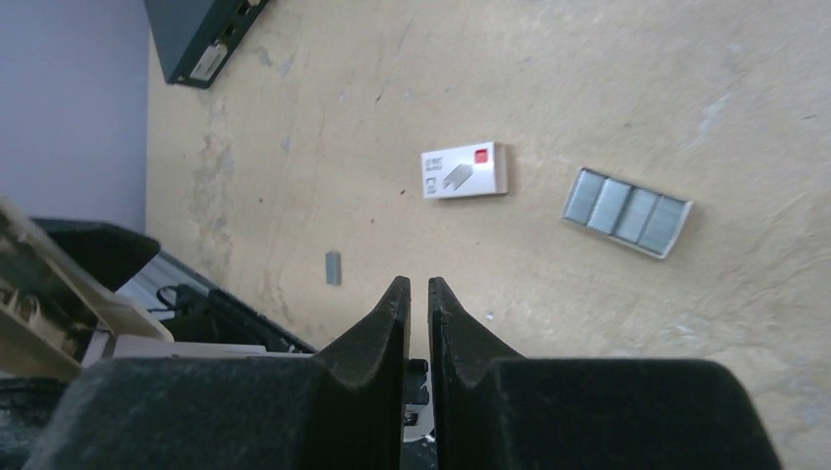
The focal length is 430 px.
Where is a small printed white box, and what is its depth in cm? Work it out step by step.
Position in the image: (463, 170)
Opposite edges: (422, 174), (505, 167)
Apparent size = sqrt((505 - 422)^2 + (174 - 167)^2) = 83 px
Real size: about 5.5 cm
Distance from the camera = focal length * real size / apparent size = 430 * 5.5 / 83 = 28.5 cm
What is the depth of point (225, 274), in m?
0.489
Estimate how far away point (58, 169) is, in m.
0.561
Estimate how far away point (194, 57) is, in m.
0.427
